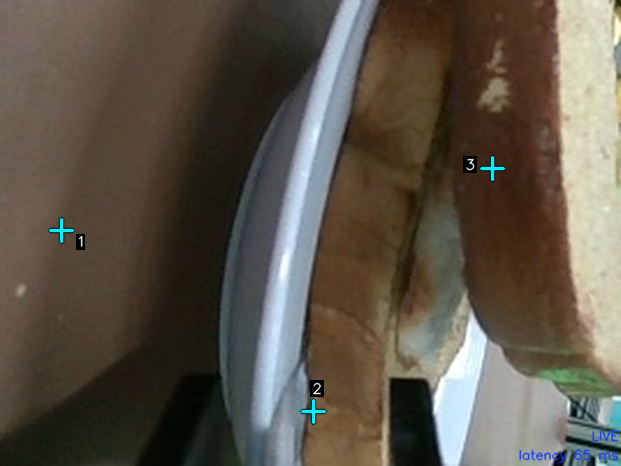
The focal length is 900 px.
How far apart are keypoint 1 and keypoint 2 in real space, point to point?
Around 7.9 centimetres
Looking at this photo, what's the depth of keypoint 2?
Around 20.3 centimetres
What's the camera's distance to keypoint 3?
Around 15.3 centimetres
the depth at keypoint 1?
Around 14.8 centimetres
